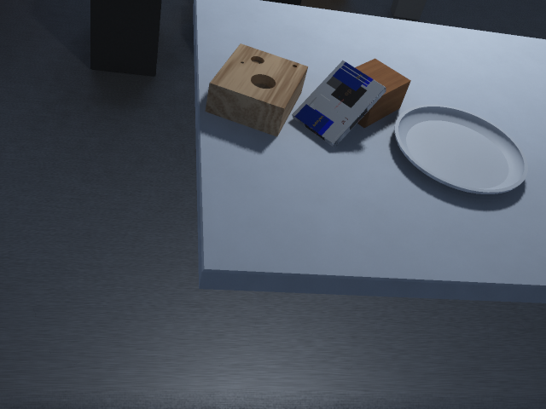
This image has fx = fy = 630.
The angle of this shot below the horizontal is 42°.
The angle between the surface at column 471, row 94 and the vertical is 90°.
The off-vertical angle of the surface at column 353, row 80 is 56°.
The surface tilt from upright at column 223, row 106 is 0°.
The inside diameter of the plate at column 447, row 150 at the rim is 7 in.
